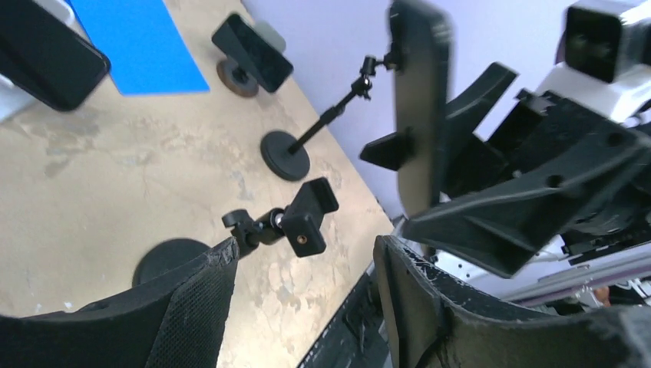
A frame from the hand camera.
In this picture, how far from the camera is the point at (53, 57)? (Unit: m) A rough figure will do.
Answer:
0.32
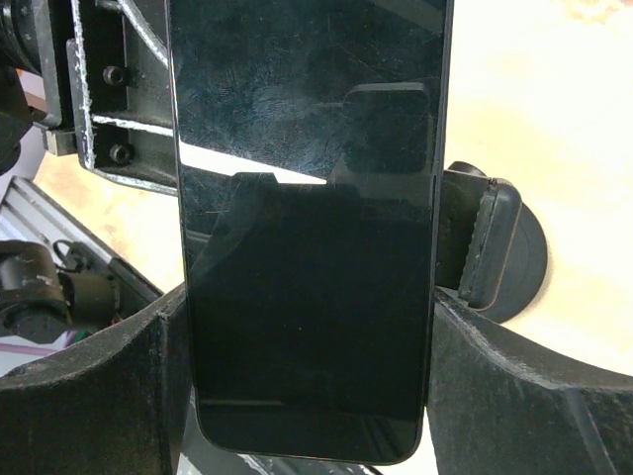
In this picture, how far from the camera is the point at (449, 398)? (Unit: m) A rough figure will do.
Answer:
0.11
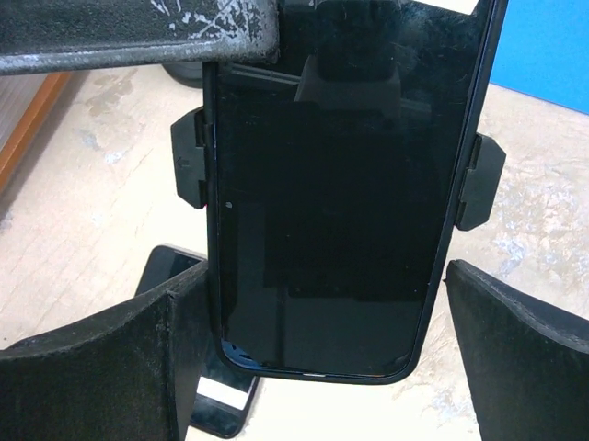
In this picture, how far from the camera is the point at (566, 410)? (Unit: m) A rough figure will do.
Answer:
0.07
